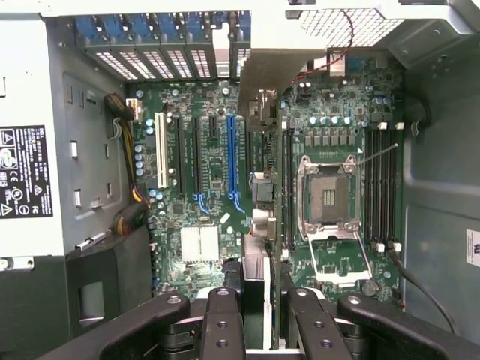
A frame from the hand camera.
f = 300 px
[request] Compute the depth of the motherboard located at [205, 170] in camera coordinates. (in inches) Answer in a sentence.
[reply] From the lens, the motherboard located at [205, 170] is about 13.8 in away.
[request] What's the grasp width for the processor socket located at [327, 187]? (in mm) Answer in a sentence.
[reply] To fit around the processor socket located at [327, 187], the fingers should spread 78 mm.
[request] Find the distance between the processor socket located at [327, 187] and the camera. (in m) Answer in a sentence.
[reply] In camera coordinates, the processor socket located at [327, 187] has a depth of 0.355 m.
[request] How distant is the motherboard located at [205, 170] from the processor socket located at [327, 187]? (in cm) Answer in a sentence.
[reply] The distance separating the processor socket located at [327, 187] and the motherboard located at [205, 170] is roughly 14.7 cm.
